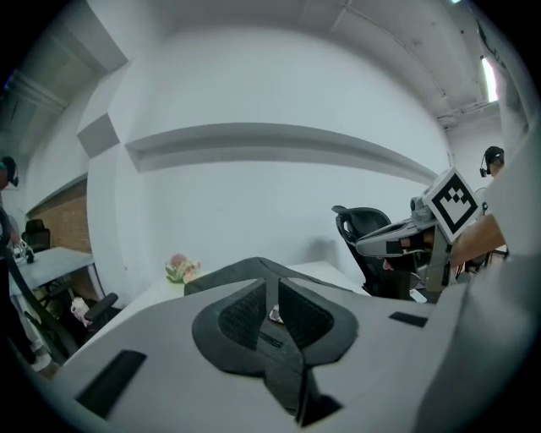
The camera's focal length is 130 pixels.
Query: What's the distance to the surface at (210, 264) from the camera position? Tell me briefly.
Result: It's roughly 72 cm from the lens.
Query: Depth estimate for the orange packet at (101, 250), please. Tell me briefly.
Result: I can't find the orange packet in this picture.
